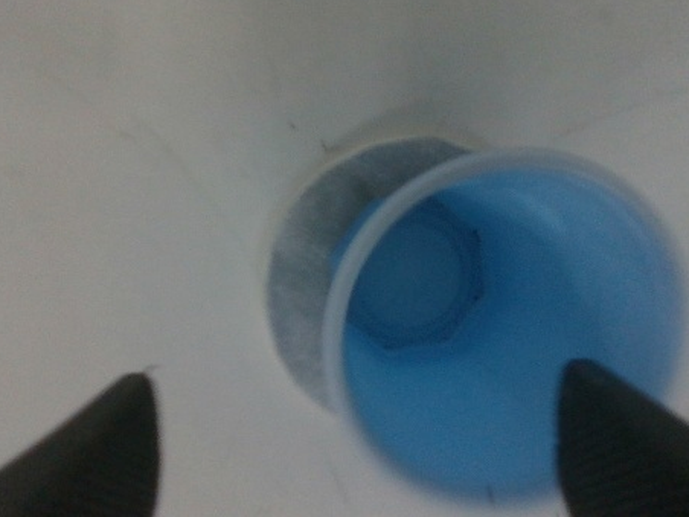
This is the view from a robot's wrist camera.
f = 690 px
Compared with the fingertips, the cup seen at [503, 319] sits off to the side by 1.8 inches to the right.
The forward distance from the fingertips along the tool axis to the cup seen at [503, 319] is 3.2 inches.
